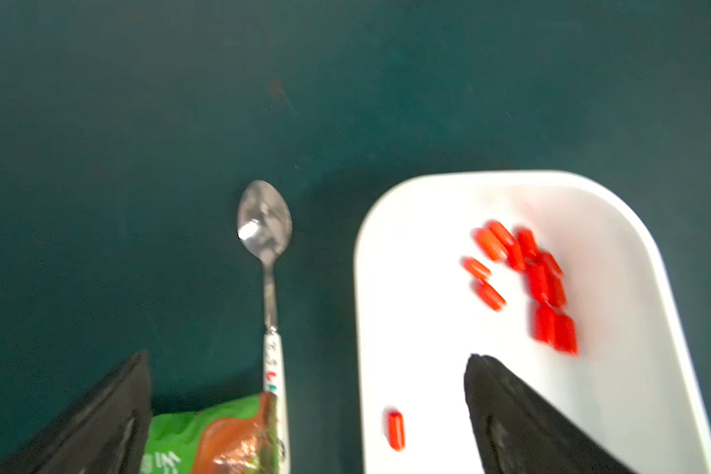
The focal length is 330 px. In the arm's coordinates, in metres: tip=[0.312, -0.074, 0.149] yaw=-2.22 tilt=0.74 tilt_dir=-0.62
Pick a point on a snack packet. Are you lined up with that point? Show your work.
Snack packet: pixel (208, 449)
Where the gripper would land, going straight down: (320, 326)
Gap right in the picture ≈ -0.060 m
Gap up in the picture ≈ -0.056 m
Picture right, in the arm's axes = (cos(yaw), sin(yaw)) = (cos(-2.22), sin(-2.22)) = (-0.605, -0.797)
Picture up, in the arm's axes = (-sin(yaw), cos(yaw)) = (0.797, -0.605)
Move = gap right * picture right + gap up * picture up = -0.060 * (-0.605, -0.797) + (-0.056) * (0.797, -0.605) = (-0.008, 0.082) m
Target = tip + move = (0.312, -0.074) + (-0.008, 0.082) = (0.304, 0.008) m
Length of the move = sqrt((-0.008)^2 + 0.082^2) = 0.082 m
Lined up (within 0.02 m)? 0.082 >= 0.02, so no
